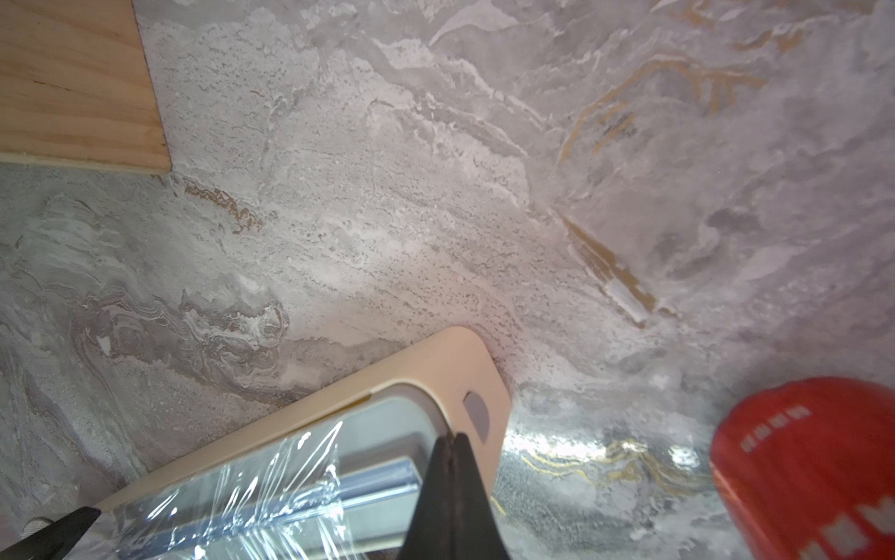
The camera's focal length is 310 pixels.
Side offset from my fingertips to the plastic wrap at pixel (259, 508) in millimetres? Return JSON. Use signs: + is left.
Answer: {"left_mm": 77}
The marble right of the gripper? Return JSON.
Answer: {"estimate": true}
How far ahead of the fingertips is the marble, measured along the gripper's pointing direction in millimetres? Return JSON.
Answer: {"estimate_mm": 66}
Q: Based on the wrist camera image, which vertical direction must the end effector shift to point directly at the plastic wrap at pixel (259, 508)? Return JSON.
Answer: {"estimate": "down"}
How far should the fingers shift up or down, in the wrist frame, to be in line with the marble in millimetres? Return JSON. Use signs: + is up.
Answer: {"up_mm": 63}
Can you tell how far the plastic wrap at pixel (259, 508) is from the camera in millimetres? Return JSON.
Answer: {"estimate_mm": 126}
